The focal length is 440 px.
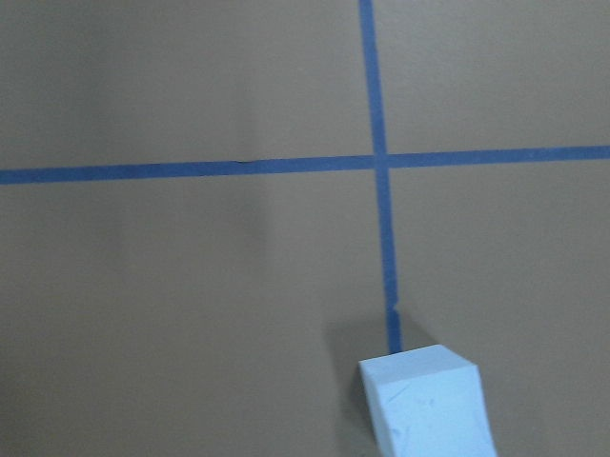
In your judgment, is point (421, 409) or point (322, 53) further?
point (322, 53)

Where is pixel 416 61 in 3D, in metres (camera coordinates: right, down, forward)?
(0.078, -0.119, 0.311)

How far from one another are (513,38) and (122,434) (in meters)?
0.385

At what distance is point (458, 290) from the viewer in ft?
1.013

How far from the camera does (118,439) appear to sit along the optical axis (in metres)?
0.295

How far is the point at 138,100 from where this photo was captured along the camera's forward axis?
0.303 meters

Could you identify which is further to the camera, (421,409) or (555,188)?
(555,188)

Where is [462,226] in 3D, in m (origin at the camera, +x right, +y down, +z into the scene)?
(0.110, -0.003, 0.310)

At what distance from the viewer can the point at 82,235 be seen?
30.0 centimetres

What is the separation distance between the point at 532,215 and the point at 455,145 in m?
0.074

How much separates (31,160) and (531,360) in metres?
0.372

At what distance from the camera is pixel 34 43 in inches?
11.88

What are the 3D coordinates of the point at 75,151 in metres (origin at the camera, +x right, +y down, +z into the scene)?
(-0.156, -0.054, 0.301)

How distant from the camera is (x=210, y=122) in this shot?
304 millimetres

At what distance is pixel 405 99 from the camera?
0.310 meters

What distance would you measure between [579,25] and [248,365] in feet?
1.106

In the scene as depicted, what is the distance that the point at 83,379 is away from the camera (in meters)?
0.296

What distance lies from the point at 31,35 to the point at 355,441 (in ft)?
1.165

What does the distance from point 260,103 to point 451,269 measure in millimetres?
176

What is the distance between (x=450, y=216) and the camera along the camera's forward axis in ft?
1.015
